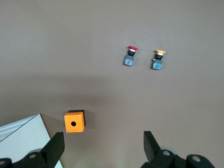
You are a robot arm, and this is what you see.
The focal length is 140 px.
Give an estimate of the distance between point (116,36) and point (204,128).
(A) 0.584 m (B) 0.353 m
A
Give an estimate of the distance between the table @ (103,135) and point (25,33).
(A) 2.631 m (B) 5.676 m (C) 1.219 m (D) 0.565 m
D
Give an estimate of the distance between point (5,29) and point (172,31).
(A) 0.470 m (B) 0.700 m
B
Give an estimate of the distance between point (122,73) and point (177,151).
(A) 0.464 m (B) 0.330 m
A
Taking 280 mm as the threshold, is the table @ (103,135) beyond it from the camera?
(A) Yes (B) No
A
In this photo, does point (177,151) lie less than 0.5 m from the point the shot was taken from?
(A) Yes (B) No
B
